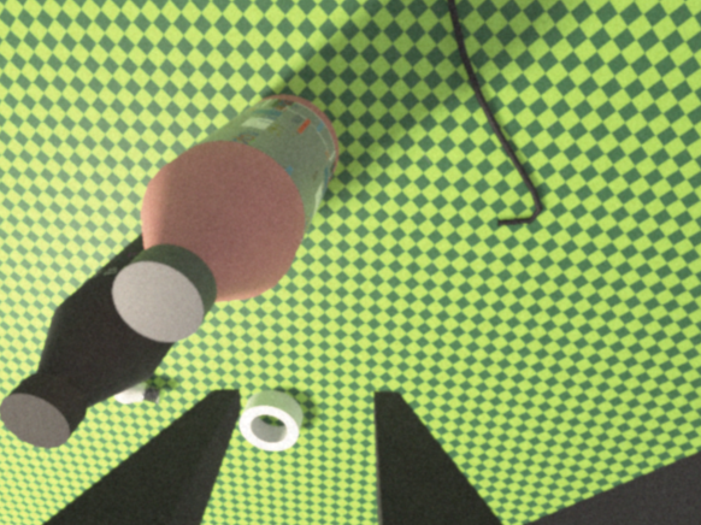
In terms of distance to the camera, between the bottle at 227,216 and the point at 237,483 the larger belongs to the point at 237,483.
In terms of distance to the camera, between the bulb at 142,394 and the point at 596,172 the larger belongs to the bulb at 142,394.
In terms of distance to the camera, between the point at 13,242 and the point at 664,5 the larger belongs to the point at 13,242.
